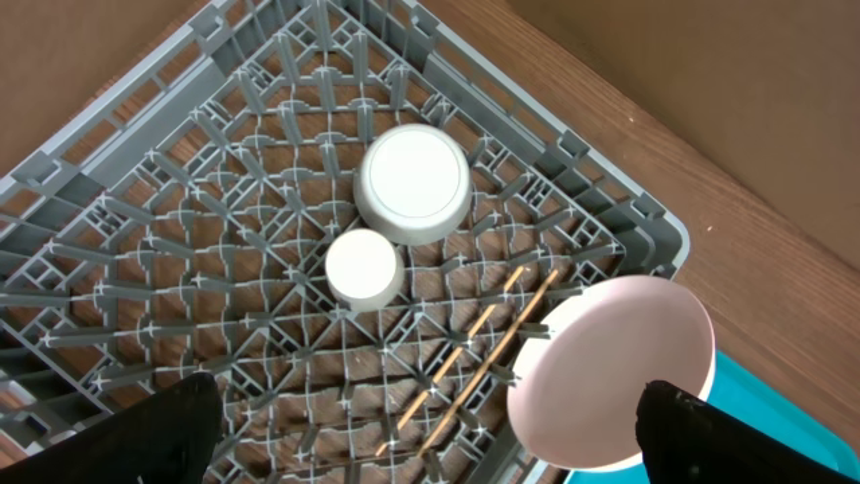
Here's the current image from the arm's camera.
- what sideways move puts the gripper in line with the thin wooden chopstick at <518, 270> (inches)?
- Right by 3.7 in.
- How far forward along the tool axis does the thin wooden chopstick at <518, 270> sit relative to the gripper's fingertips (inches)?
- 13.5 in.
